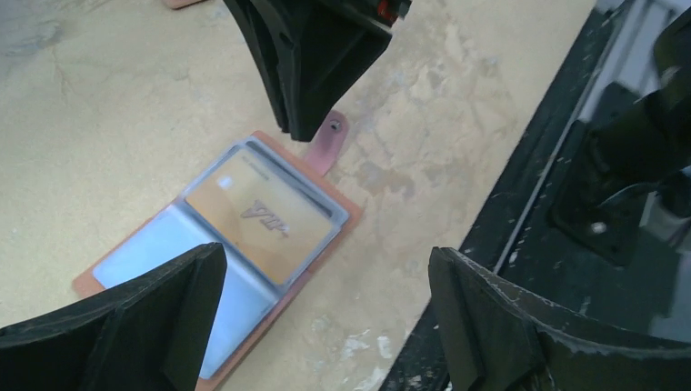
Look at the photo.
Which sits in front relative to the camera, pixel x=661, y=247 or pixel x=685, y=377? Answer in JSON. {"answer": "pixel x=685, y=377"}
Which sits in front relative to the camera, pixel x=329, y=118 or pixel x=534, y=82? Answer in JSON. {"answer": "pixel x=329, y=118"}
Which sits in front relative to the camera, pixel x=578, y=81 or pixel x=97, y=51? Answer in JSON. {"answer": "pixel x=97, y=51"}
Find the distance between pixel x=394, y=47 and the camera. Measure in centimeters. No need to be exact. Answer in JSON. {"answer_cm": 37}
